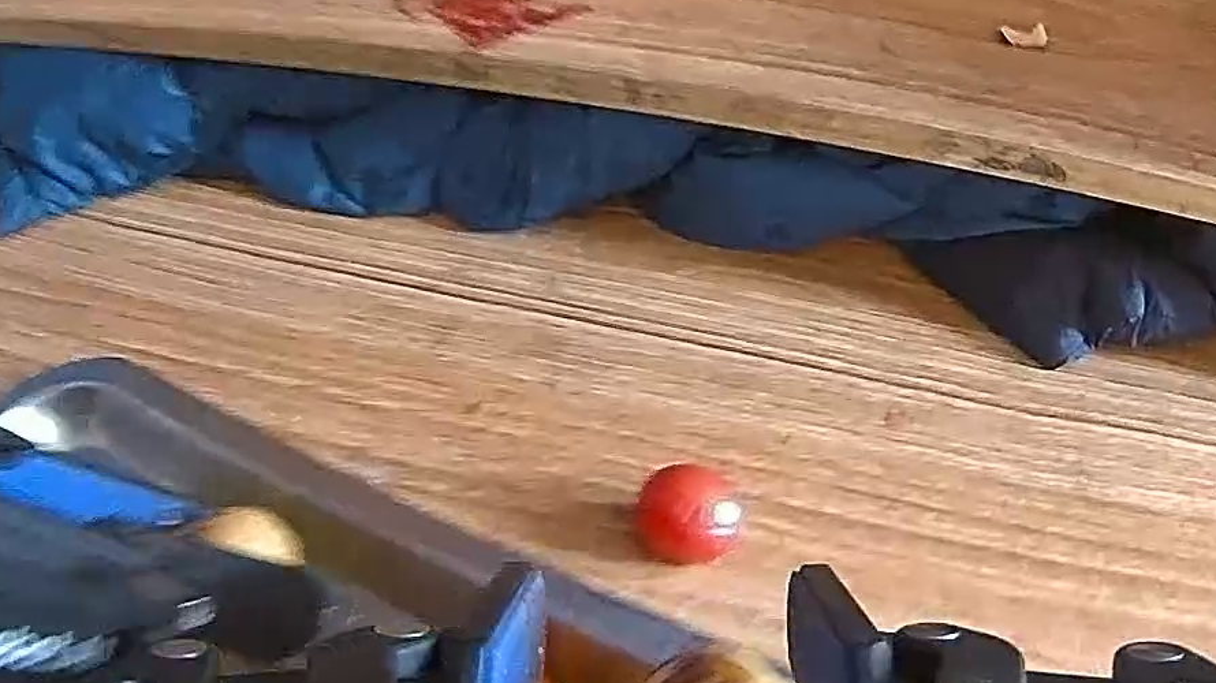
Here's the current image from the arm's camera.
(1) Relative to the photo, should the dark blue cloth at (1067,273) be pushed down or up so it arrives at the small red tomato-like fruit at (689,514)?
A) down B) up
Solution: A)
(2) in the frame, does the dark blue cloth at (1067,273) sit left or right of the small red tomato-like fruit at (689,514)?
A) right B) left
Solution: A)
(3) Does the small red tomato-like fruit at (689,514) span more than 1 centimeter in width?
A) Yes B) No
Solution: A)
